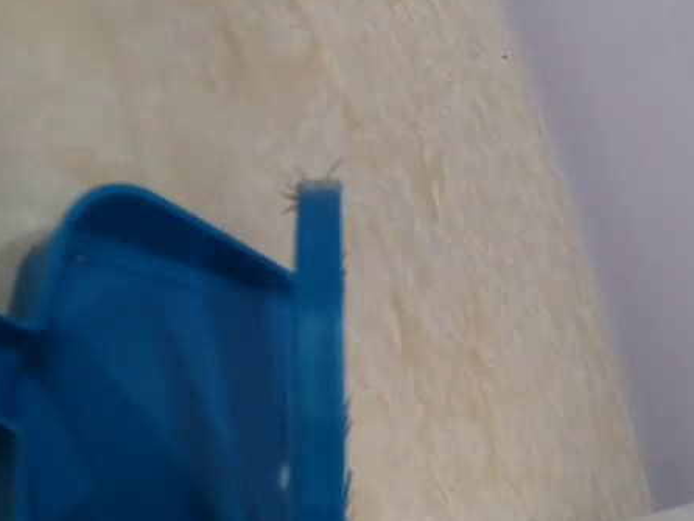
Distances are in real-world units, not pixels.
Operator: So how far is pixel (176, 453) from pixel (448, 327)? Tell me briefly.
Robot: Pixel (176, 453) and pixel (448, 327) sit about 6.9 inches from each other.
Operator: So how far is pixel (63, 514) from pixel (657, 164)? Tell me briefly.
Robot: Pixel (63, 514) and pixel (657, 164) sit about 19.6 inches from each other.
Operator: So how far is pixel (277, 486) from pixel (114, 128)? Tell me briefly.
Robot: Pixel (277, 486) and pixel (114, 128) sit about 4.5 inches from each other.
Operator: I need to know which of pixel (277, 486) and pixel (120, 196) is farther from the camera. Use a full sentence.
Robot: Given pixel (277, 486) and pixel (120, 196), the farther one from the lens is pixel (277, 486).
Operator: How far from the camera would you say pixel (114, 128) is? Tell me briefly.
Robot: Looking through the camera, pixel (114, 128) is about 8.7 inches away.
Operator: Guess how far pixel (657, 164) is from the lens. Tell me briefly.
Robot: The range from the camera to pixel (657, 164) is 21.9 inches.
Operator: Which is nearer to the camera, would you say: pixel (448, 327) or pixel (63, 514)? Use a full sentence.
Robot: Between pixel (63, 514) and pixel (448, 327), the nearer to the camera turns out to be pixel (63, 514).
